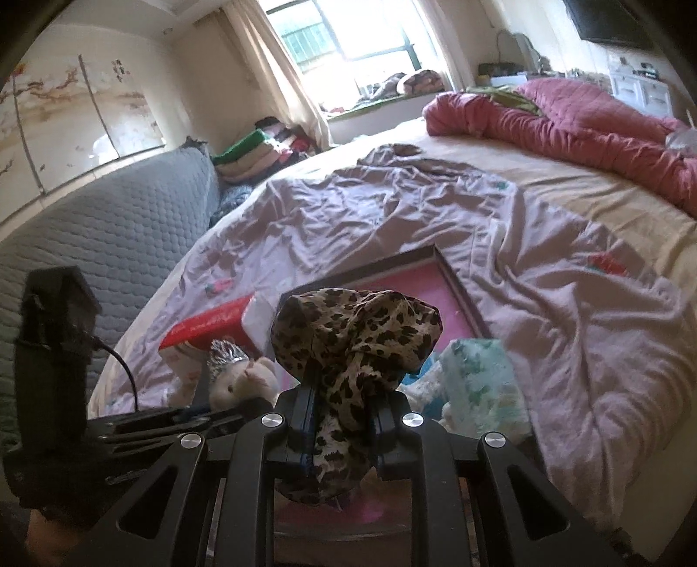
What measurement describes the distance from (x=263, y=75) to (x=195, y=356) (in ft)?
8.97

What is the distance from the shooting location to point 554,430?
138 millimetres

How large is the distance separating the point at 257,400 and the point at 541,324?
0.24 meters

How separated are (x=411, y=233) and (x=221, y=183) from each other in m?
1.65

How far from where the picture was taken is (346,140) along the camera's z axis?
2.48 metres

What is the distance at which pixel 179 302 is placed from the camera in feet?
1.95

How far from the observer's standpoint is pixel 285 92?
76.65 inches

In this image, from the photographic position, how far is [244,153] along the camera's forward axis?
162.1 cm

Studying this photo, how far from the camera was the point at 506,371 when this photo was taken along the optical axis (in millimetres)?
146

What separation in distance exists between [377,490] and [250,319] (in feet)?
0.70

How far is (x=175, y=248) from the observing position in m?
1.01

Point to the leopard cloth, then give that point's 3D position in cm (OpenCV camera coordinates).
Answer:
[357,332], at (0.5, 1.2, 9.9)

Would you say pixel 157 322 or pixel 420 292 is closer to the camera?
pixel 420 292

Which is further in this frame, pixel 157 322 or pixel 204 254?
pixel 204 254

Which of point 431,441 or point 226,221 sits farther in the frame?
point 226,221

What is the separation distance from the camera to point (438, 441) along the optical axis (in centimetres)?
6.2

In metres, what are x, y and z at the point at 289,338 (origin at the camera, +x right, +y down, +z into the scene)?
(-0.025, 0.018, 0.119)

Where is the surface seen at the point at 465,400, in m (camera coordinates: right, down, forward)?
(0.070, 0.058, 0.135)
